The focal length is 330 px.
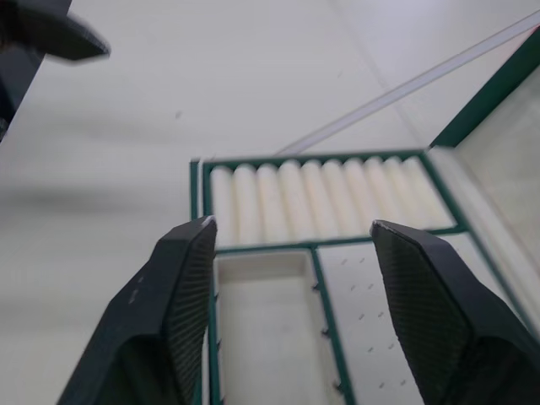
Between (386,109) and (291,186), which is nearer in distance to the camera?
(291,186)

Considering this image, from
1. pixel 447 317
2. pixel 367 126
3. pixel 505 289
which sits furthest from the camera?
pixel 367 126

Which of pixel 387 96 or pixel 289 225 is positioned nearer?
pixel 289 225

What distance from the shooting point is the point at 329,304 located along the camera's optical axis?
16.3cm

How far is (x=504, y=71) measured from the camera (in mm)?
202

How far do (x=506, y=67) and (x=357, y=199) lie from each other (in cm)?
12.2

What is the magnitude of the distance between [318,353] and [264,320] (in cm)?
3.1

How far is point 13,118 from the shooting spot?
1.030 ft

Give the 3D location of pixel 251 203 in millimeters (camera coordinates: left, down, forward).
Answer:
(11, 0, 202)

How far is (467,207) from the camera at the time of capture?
0.209 m

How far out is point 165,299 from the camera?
62mm

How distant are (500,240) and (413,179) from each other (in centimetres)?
6.2

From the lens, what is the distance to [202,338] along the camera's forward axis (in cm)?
7.9

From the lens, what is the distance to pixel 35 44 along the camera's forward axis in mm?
186

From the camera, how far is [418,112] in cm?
35.5

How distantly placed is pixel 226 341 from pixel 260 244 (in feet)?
0.171

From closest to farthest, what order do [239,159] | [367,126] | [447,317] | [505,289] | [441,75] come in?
[447,317], [505,289], [239,159], [367,126], [441,75]

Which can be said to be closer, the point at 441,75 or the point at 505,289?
the point at 505,289

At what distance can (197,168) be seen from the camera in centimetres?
21.1

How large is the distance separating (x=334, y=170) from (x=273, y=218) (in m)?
0.058

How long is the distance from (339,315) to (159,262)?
0.374 ft

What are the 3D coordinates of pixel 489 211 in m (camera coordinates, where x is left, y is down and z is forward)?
(-0.140, 0.004, 0.209)

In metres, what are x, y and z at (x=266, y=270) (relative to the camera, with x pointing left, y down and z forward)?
(0.002, 0.037, 0.186)
